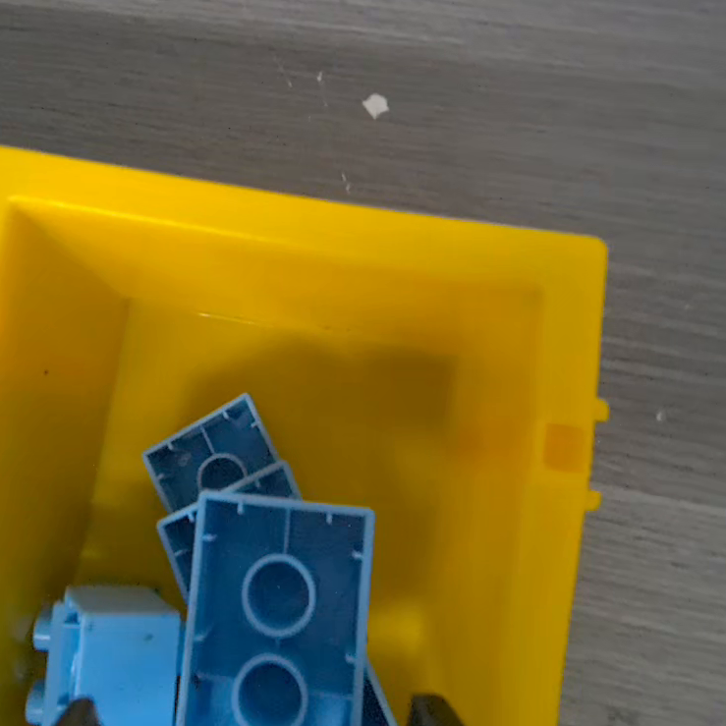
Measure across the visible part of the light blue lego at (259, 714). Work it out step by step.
Actual size ≈ 3.0 cm
Endpoints: (177, 707), (357, 723)
Size in the image = √((357 − 177)² + (723 − 707)²) = 181 px
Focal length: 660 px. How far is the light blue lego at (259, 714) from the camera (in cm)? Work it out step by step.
Distance from the camera = focal length × actual size ÷ size in the image = 660 × 3.0 ÷ 181 = 10.9 cm
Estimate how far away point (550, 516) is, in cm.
10.8
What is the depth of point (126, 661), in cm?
12.4
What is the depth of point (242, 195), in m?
0.12
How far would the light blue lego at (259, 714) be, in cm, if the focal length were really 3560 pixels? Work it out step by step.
Distance from the camera = focal length × actual size ÷ size in the image = 3560 × 3.0 ÷ 181 = 59.0 cm
